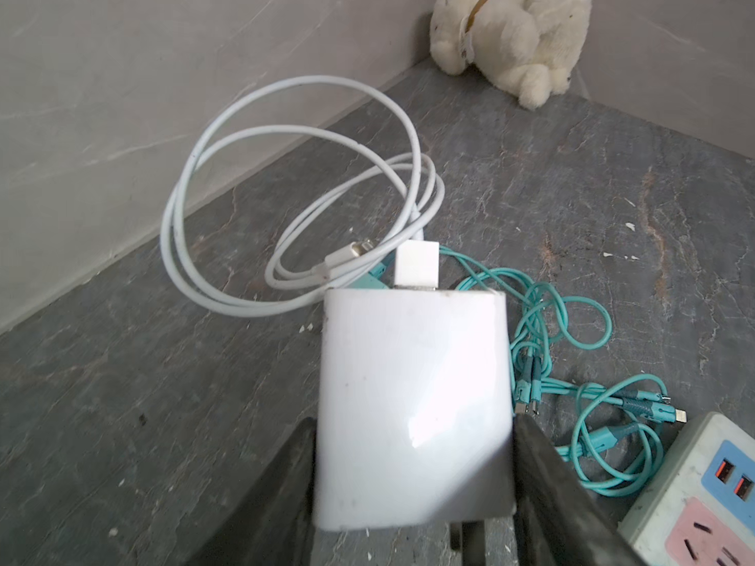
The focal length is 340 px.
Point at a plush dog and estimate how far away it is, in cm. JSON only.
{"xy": [507, 35], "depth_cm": 40.5}
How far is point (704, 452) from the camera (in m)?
0.208
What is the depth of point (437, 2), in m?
0.505
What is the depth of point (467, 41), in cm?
48.1
